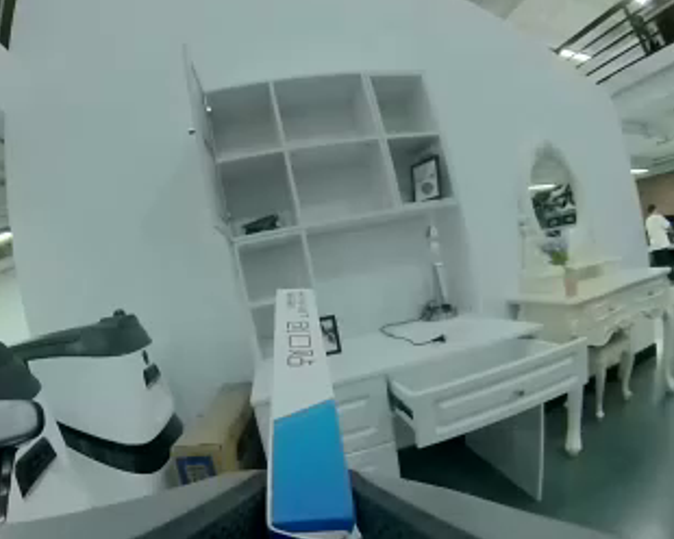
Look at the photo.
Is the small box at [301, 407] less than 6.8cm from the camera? No
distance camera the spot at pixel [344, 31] Approximately 157cm.
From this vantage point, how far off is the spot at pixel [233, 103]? Roughly 132cm from the viewpoint.
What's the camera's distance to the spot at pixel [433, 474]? It's 141cm away.
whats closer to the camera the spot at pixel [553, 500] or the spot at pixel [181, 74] The spot at pixel [553, 500] is closest.
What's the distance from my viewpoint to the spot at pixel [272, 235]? Around 123cm.
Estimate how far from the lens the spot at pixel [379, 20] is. I'd say 162cm.
